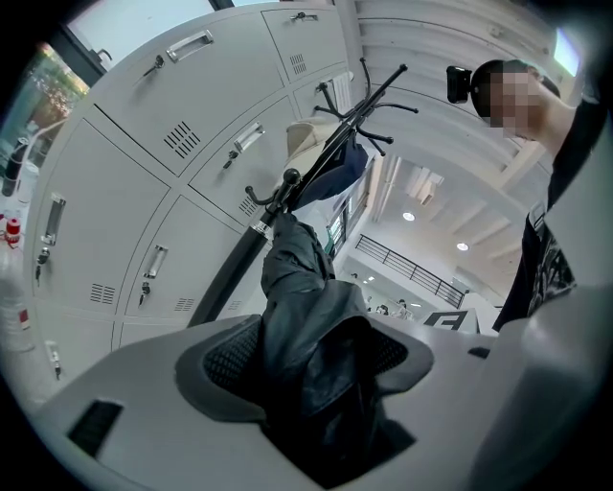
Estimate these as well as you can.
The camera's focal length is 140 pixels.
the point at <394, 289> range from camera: 549.0 centimetres
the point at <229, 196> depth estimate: 39.5 centimetres
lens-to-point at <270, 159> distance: 44.5 centimetres
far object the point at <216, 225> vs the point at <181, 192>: the point at <216, 225>
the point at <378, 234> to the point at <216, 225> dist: 667.1 centimetres
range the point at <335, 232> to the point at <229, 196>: 389.8 centimetres
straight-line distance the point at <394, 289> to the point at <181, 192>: 689.6 centimetres
